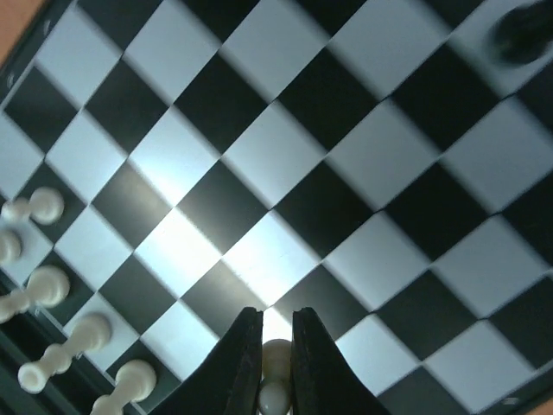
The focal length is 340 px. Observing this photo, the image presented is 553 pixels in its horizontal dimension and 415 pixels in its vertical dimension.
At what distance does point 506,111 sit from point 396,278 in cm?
7.7

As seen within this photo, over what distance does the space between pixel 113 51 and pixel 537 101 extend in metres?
0.173

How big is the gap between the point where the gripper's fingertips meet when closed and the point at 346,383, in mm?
41

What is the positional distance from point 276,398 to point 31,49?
18.1cm

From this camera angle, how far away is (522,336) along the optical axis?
13.9 cm

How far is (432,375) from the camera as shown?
0.484 ft

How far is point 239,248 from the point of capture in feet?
0.500

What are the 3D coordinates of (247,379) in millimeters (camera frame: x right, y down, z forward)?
(-6, 35, 68)

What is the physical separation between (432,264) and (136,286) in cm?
13.6

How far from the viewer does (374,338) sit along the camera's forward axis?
14.9 cm

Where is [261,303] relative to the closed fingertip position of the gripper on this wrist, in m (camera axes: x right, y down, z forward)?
(-0.008, 0.010, 0.060)

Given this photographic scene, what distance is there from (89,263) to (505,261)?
0.188m

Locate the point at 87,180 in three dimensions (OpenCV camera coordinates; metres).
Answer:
(-0.090, -0.013, 0.160)

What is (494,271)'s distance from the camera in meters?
0.136

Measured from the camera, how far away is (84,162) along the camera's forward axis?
159 millimetres

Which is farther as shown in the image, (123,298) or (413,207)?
(123,298)

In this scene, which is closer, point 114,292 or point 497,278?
point 497,278

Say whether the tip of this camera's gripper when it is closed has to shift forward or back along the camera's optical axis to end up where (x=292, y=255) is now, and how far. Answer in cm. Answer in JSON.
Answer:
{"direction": "forward", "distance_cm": 5.4}

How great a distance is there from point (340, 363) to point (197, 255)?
0.106 m

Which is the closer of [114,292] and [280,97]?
[280,97]

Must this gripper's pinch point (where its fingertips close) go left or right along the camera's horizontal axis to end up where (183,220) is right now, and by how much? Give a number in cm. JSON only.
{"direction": "left", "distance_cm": 4.4}

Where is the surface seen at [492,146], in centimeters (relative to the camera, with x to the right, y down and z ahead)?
(8.2, -2.3, 12.9)

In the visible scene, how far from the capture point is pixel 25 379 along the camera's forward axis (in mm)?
136

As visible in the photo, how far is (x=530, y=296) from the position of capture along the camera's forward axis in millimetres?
135

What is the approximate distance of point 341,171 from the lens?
0.140 metres
